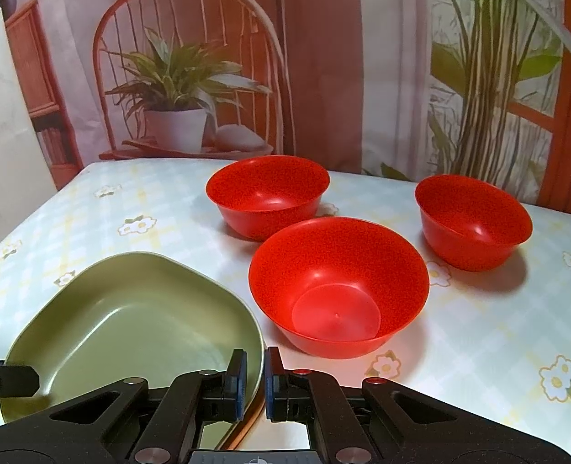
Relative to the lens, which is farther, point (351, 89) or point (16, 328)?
point (351, 89)

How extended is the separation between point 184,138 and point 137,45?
0.208 metres

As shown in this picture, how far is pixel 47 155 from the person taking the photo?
780mm

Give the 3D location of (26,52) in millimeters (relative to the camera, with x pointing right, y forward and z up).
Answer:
(-621, 583, 482)

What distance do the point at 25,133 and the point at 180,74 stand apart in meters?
0.698

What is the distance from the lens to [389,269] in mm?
246

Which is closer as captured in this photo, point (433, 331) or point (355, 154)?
point (433, 331)

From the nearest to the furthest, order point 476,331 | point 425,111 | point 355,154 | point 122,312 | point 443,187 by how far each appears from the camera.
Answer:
point 122,312, point 476,331, point 443,187, point 425,111, point 355,154

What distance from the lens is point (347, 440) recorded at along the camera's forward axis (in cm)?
5.8

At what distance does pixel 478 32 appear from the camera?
0.340 metres

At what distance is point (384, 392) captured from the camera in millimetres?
79

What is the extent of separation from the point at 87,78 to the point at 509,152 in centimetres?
79.1

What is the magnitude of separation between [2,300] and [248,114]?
1.494ft

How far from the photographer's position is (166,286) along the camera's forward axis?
19.7 cm

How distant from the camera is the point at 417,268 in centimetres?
22.1

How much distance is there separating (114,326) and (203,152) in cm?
47.4

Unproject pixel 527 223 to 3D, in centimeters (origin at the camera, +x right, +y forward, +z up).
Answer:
(22.5, 26.0, 1.6)

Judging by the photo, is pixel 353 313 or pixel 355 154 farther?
pixel 355 154

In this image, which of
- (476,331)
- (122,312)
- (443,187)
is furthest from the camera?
(443,187)

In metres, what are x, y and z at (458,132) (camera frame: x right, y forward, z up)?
(0.250, 0.435, 0.149)

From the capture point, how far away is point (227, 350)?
0.171 metres

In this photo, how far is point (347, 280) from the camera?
26.9 cm

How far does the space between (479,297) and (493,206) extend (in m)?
0.108
